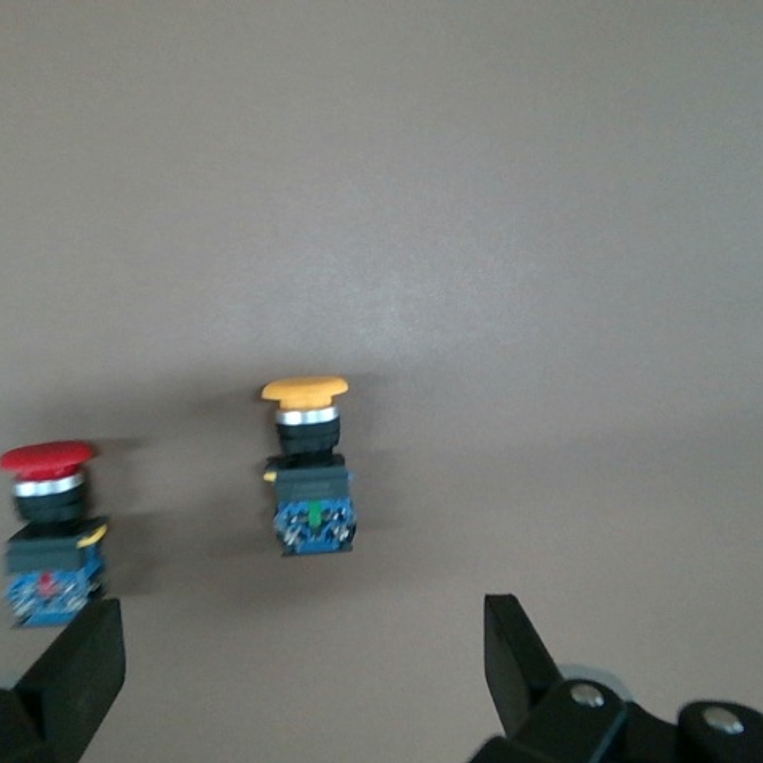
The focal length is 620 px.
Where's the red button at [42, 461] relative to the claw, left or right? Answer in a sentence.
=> Horizontally, the red button at [42, 461] is offset from the gripper to the left.
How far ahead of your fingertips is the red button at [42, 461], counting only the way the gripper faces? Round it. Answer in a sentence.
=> Depth-wise, along the approach, the red button at [42, 461] lies in front of the fingers by 4 inches.
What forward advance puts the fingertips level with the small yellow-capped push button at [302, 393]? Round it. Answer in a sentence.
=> The forward distance from the fingertips along the gripper's axis to the small yellow-capped push button at [302, 393] is 5 inches.
